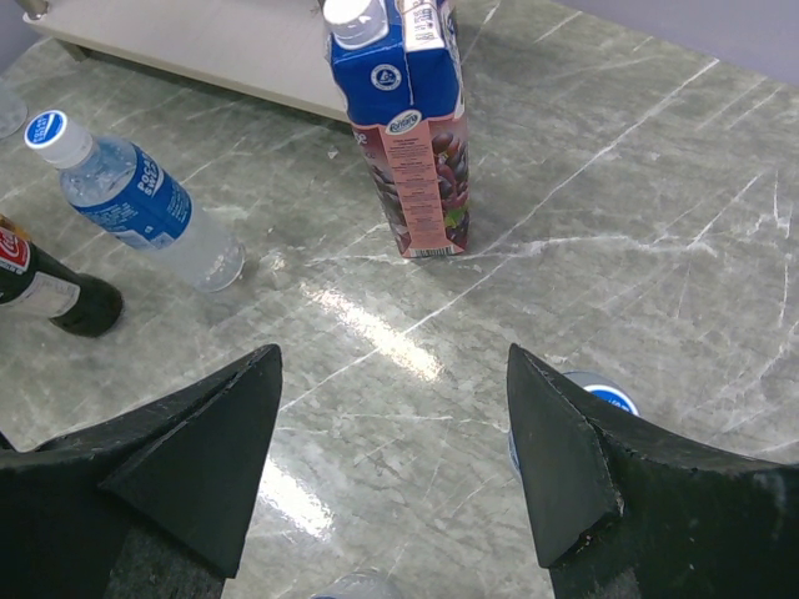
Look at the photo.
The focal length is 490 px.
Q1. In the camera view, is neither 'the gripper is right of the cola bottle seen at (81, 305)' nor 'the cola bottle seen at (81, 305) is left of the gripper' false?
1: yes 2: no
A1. 1

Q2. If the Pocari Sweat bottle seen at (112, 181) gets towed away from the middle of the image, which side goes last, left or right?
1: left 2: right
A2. 2

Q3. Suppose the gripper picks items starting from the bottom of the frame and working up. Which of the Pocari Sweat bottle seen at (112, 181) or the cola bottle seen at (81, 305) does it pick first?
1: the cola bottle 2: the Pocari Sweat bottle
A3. 1

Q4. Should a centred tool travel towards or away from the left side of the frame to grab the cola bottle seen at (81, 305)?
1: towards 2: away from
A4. 1

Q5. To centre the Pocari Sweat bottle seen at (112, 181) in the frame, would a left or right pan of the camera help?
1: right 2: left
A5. 2

